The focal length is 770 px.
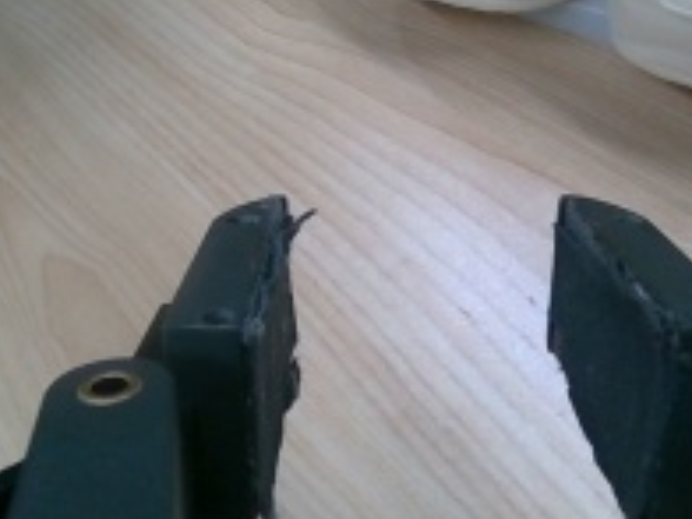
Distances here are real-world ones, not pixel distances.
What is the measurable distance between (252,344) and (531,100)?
0.183m

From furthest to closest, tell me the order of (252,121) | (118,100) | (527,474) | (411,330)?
(118,100)
(252,121)
(411,330)
(527,474)

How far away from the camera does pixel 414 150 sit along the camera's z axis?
0.241 m

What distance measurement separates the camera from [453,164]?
232 millimetres

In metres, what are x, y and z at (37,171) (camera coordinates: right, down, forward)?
(-0.120, -0.035, 0.299)

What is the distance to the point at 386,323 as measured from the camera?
8.32 inches

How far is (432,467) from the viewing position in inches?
7.35

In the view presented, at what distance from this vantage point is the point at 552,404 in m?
0.185

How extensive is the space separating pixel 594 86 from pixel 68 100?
8.25 inches

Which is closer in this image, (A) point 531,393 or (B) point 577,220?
(B) point 577,220

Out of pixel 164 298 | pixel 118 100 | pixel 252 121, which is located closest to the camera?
pixel 164 298

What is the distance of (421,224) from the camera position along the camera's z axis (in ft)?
0.737

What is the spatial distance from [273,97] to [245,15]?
0.054 metres

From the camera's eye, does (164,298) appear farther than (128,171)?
No

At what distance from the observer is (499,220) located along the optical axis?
0.709ft

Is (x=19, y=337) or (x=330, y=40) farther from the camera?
(x=330, y=40)

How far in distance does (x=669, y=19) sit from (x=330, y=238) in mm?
111

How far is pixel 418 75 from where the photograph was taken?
257 mm

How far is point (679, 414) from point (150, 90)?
0.267 metres

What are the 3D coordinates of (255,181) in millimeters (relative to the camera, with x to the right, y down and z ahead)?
(-30, -26, 257)

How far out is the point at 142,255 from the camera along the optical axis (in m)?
0.256

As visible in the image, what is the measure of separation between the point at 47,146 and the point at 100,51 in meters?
0.052

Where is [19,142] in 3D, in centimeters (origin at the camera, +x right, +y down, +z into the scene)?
(-13.2, -4.8, 31.2)
